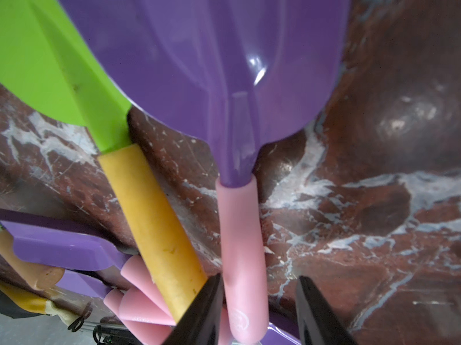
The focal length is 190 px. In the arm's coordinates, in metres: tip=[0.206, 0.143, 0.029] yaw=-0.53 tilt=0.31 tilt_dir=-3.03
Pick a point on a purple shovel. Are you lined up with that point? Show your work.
Purple shovel: at (243, 226)
Going straight down, the gripper lands at: (261, 278)
Error right in the image ≈ -0.010 m
Error up in the image ≈ 0.030 m
Image right, in the arm's axes = (cos(yaw), sin(yaw)) = (cos(-0.53), sin(-0.53)) = (0.863, -0.506)
Image up, in the arm's axes = (-sin(yaw), cos(yaw)) = (0.506, 0.863)
Move = error right × image right + error up × image up = -0.010 × (0.863, -0.506) + 0.030 × (0.506, 0.863) = (0.007, 0.031) m
New position = tip + move = (0.206, 0.143) + (0.007, 0.031) = (0.213, 0.174) m
Distance to move = √(0.007² + 0.031²) = 0.032 m
Lined up (within 0.02 m)? 0.032 ≥ 0.02, so no
